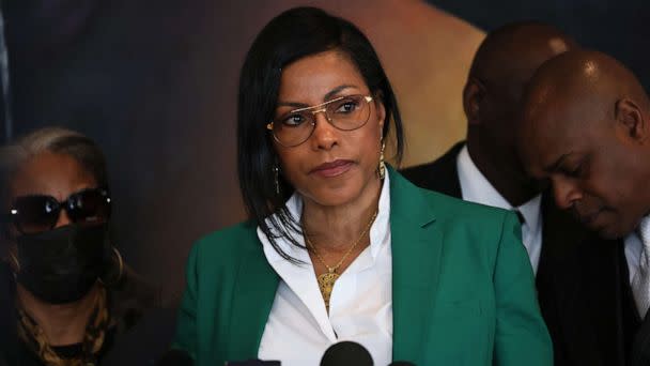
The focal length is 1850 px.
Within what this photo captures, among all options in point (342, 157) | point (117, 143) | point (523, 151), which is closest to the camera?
point (342, 157)

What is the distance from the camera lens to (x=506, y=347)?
16.9 ft

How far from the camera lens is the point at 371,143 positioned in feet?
18.1

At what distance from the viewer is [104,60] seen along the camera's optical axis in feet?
26.1

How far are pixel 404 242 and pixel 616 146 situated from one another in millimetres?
924

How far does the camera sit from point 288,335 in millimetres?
5344

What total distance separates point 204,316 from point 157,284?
7.71 feet

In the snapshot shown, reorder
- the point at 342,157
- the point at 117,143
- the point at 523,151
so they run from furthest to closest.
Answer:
the point at 117,143, the point at 523,151, the point at 342,157

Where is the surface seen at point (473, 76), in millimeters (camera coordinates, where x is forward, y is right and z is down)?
(8203, 655, -470)

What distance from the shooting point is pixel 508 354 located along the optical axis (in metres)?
5.12

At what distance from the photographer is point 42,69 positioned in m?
7.80

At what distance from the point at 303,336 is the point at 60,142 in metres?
2.05

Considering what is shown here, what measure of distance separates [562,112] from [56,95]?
2636 mm

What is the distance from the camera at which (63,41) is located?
7848 millimetres

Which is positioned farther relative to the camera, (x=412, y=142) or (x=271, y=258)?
(x=412, y=142)

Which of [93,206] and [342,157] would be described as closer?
[342,157]

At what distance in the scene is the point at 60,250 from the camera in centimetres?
659

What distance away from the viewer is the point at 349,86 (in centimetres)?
545

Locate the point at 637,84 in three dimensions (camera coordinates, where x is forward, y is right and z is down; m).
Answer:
(6.16, 1.04, -0.33)

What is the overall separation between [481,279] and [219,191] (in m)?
3.24

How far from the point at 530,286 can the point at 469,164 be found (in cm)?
269

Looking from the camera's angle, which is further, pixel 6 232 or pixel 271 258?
pixel 6 232

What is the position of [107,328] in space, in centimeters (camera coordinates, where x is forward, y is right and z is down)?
(709, -83, 55)
